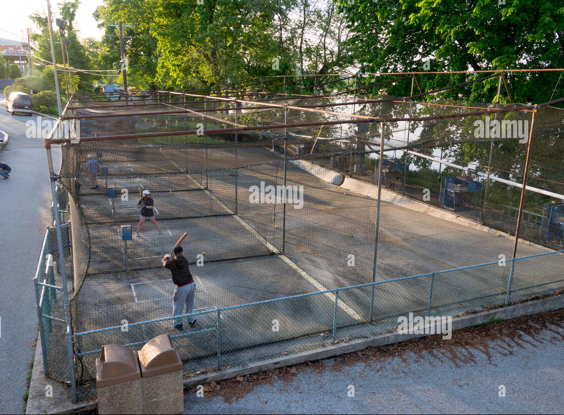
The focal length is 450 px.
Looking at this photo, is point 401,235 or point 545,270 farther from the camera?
point 401,235

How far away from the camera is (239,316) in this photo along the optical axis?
29.0 feet

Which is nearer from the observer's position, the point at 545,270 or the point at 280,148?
the point at 545,270

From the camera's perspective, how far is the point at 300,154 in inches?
934

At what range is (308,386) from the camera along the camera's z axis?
7176mm

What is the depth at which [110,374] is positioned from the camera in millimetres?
5791

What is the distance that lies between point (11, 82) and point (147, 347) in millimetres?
69616

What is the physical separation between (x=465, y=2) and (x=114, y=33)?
35134mm

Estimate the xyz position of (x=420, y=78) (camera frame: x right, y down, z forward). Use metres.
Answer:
(6.67, -6.21, 21.69)

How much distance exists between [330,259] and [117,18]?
34061mm

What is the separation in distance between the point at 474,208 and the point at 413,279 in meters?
7.34

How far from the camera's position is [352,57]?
25389mm

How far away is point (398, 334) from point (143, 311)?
522 centimetres

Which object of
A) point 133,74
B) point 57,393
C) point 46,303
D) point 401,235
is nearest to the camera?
point 57,393

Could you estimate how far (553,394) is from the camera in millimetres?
7225

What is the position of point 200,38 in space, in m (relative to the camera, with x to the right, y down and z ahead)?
(-5.32, -11.08, 29.49)

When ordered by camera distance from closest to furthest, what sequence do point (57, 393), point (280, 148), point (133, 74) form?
point (57, 393) < point (280, 148) < point (133, 74)

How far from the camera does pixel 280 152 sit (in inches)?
1048

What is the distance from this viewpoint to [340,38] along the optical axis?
107 feet

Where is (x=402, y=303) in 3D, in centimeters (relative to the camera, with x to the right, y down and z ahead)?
(263, 210, 970)

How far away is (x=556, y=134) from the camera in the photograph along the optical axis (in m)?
14.4

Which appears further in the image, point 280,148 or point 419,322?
point 280,148
